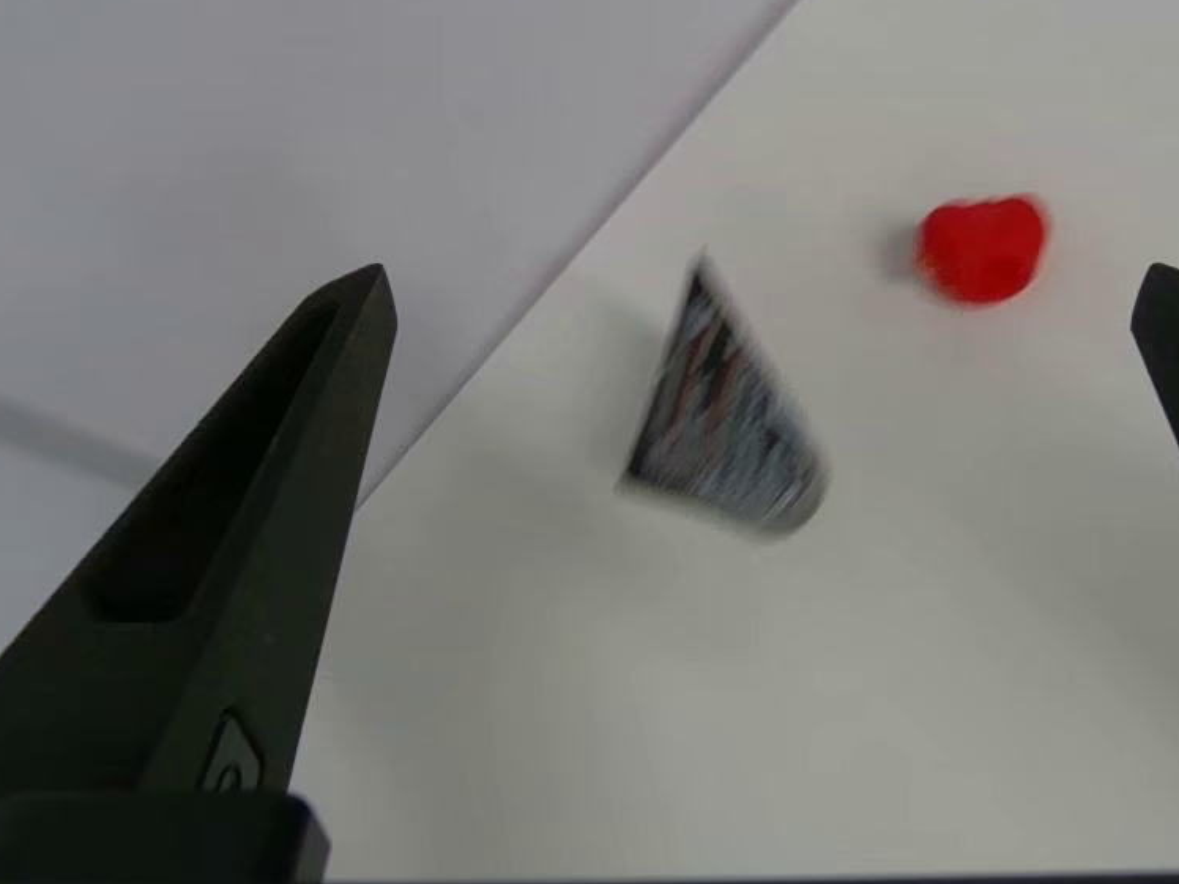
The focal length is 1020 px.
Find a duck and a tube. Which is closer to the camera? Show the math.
Duck: pixel (984, 248), depth ≈ 39.9 cm
Tube: pixel (725, 415), depth ≈ 33.0 cm
Comparison: 33.0 < 39.9
Answer: tube
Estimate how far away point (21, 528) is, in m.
0.409
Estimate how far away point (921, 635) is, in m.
0.381
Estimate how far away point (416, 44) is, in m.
0.418
